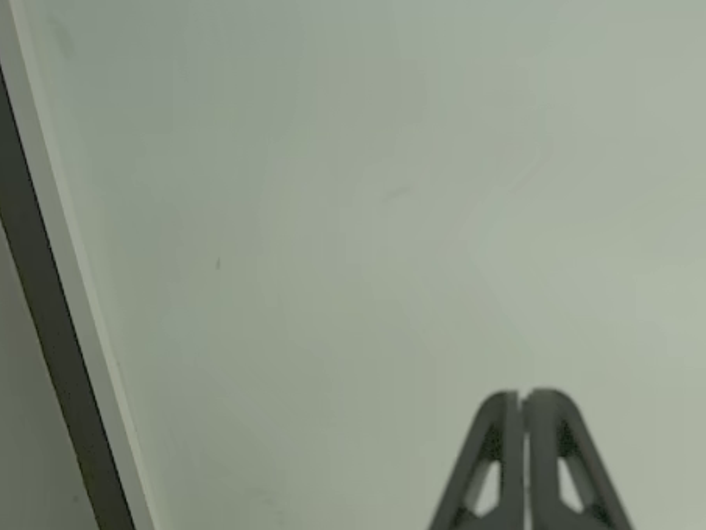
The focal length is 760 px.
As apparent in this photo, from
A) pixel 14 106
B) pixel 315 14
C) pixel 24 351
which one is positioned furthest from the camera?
pixel 24 351

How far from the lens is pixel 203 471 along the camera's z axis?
0.860m

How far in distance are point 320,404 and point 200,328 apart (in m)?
0.140

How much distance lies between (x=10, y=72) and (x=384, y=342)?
393 millimetres

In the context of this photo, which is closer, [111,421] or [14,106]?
[14,106]

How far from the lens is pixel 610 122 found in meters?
0.629

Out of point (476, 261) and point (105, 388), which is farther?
point (105, 388)

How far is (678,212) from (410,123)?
0.811 feet

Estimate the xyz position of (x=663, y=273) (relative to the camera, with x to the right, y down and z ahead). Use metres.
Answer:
(0.284, 0.005, 0.664)

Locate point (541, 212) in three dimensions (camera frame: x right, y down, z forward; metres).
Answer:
(0.168, -0.048, 0.670)

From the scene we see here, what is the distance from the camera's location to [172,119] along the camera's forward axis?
71.7 centimetres

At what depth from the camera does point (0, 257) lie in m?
0.784

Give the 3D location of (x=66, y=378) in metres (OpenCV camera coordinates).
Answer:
(-0.289, 0.119, 0.840)

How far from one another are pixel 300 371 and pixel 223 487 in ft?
0.600

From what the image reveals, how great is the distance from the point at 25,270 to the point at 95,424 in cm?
17.6

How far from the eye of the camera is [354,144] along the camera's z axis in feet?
2.258

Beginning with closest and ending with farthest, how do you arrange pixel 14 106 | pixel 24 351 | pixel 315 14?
pixel 315 14, pixel 14 106, pixel 24 351

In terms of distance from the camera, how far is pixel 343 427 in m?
0.801

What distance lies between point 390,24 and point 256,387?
38.1 cm

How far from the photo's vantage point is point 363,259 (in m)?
0.726

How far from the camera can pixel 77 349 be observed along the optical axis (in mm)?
821

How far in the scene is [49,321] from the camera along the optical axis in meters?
0.818

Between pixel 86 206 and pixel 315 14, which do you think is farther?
pixel 86 206
